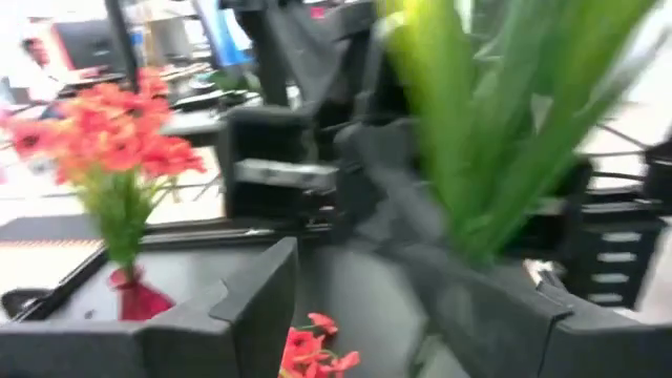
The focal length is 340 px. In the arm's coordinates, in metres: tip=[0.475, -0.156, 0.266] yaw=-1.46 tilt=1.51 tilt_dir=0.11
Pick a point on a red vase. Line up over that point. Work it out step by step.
Red vase: at (143, 302)
Spot straight below the gripper: below the picture
Gap right in the picture ≈ -0.269 m
Gap up in the picture ≈ 0.231 m
Picture right, in the arm's axes = (cos(yaw), sin(yaw)) = (cos(-1.46), sin(-1.46)) = (0.111, -0.994)
Picture up, in the arm's axes = (-sin(yaw), cos(yaw)) = (0.994, 0.111)
Move = gap right * picture right + gap up * picture up = -0.269 * (0.111, -0.994) + 0.231 * (0.994, 0.111) = (0.200, 0.293) m
Goal = tip + move = (0.475, -0.156) + (0.200, 0.293) = (0.675, 0.137) m
Length of the move = sqrt(0.200^2 + 0.293^2) = 0.355 m
Lined up already (within 0.02 m)? 0.355 >= 0.02, so no
